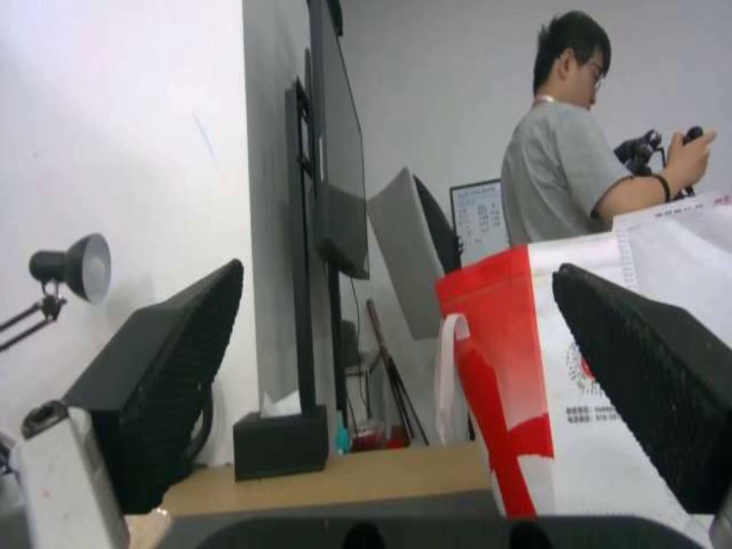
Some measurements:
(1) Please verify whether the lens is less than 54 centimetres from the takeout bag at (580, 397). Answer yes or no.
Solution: Yes.
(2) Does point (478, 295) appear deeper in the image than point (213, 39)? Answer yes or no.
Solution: No.
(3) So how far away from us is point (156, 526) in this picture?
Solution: Roughly 45.1 centimetres.
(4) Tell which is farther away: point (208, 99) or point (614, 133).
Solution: Point (614, 133).
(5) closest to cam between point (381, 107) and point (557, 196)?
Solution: Point (557, 196).
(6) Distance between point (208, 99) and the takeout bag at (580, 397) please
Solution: Roughly 102.7 centimetres.
